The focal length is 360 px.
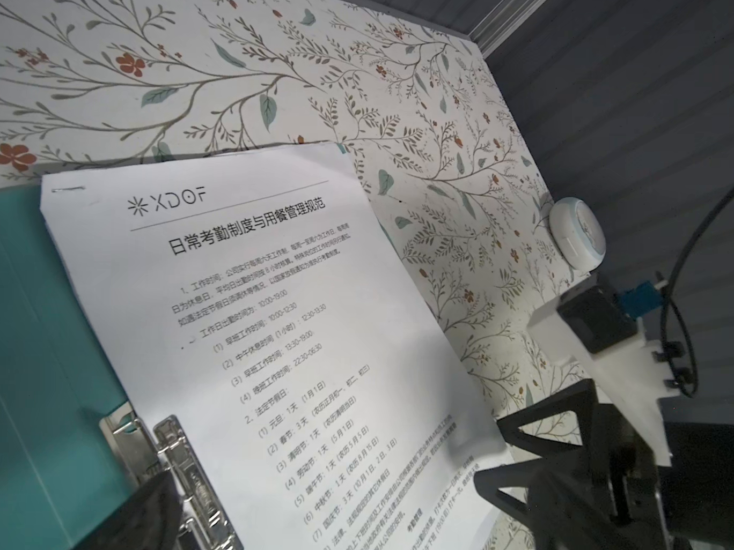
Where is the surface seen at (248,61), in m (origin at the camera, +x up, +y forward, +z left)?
(0.157, 0.284, 0.094)

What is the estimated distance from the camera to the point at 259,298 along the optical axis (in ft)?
0.71

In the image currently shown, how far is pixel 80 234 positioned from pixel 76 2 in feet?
0.48

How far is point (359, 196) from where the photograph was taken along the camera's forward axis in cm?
30.7

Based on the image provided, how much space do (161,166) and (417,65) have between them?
0.37 meters

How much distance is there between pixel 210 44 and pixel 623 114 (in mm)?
610

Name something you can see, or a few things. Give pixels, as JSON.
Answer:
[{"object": "metal clip", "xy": [181, 480]}]

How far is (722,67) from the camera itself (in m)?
0.51

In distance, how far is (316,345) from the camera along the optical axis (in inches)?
9.13

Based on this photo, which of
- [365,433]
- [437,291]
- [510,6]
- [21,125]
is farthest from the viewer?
[510,6]

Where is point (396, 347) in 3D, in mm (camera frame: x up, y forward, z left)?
(-52, 277, -22)

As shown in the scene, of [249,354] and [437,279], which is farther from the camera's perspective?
[437,279]

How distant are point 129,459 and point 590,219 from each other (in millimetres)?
612

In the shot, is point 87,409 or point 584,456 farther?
point 584,456

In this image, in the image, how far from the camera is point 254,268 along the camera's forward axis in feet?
0.73

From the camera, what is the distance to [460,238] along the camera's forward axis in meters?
0.39

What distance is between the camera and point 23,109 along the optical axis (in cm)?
17.6

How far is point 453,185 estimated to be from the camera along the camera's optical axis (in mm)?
421
